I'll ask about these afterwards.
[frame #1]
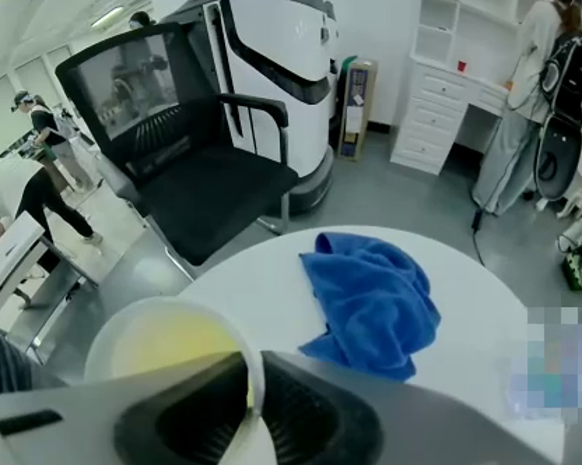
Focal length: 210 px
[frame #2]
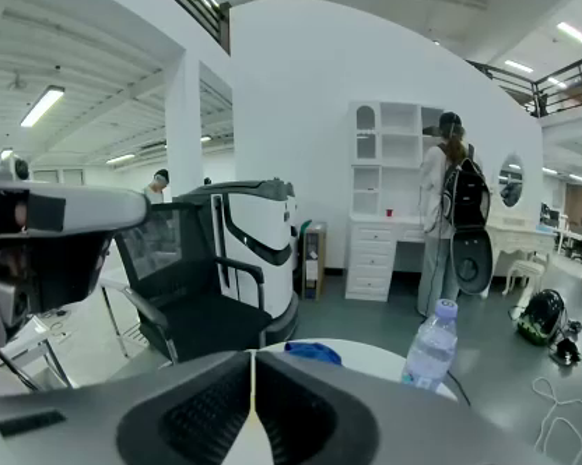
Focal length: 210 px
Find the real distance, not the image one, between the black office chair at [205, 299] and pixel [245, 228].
17.8 in

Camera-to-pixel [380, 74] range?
76.9 in

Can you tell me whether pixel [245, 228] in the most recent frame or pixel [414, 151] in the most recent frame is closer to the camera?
pixel [245, 228] in the most recent frame

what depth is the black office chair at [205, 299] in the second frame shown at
40.7 in

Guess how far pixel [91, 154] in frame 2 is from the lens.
151.5 in

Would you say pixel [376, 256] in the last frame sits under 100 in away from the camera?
yes

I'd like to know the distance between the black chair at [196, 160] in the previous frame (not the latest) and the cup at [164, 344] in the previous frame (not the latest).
32.7 in

